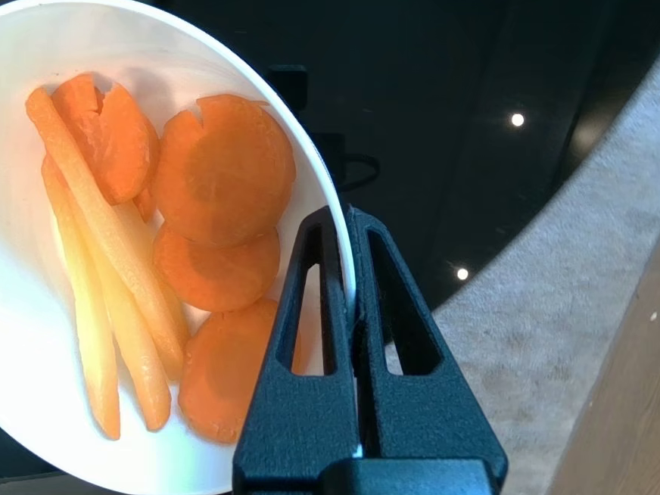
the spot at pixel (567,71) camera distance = 25.6 centimetres.
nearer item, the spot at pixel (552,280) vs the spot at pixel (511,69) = The spot at pixel (511,69).
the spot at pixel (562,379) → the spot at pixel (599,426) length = 13.5 centimetres.
